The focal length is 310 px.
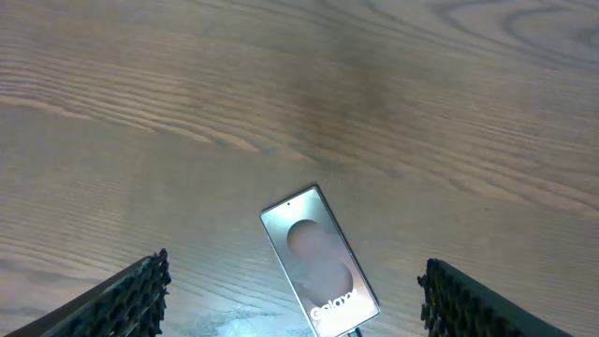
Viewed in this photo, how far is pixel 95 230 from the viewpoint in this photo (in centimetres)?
36.5

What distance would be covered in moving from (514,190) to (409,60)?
0.701 ft

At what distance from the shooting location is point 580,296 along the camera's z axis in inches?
13.95

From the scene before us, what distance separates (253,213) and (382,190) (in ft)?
0.53

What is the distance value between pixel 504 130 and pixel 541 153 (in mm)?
55

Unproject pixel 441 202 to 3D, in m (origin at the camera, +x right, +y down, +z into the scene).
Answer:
(0.172, 0.042, 0.374)

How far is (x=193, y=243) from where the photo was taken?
1.192 feet

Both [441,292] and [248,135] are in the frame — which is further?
[248,135]

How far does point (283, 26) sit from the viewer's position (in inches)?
16.46

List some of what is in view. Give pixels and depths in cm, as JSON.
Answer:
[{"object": "phone", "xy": [318, 267], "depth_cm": 35.3}]

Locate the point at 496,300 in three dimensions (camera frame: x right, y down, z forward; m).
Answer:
(0.043, 0.030, 0.067)

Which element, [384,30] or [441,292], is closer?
[441,292]

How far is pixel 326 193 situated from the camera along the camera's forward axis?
375mm

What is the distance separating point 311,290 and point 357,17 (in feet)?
1.20

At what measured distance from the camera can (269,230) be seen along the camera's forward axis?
14.17 inches

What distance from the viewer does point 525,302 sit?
0.35 meters

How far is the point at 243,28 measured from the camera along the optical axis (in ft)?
1.37
